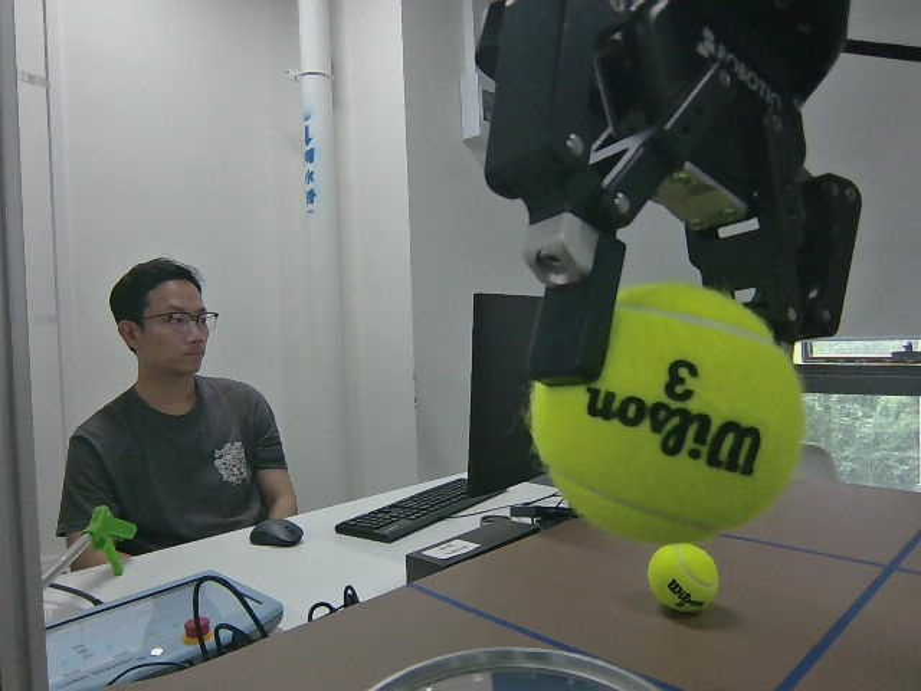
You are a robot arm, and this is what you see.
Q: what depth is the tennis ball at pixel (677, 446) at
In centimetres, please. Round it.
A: 17
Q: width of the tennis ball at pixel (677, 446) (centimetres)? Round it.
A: 7
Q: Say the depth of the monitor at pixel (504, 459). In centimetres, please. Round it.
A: 109
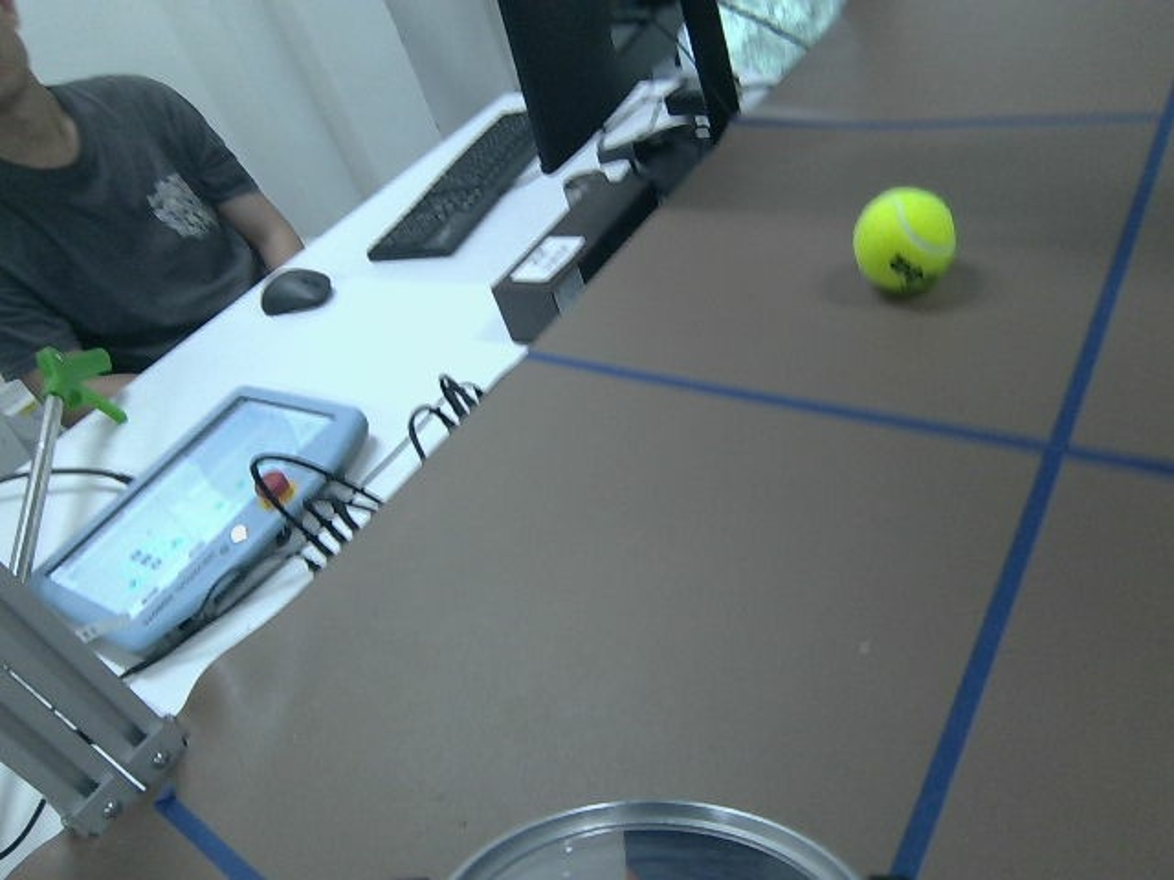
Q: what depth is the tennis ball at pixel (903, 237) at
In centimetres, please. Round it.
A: 59
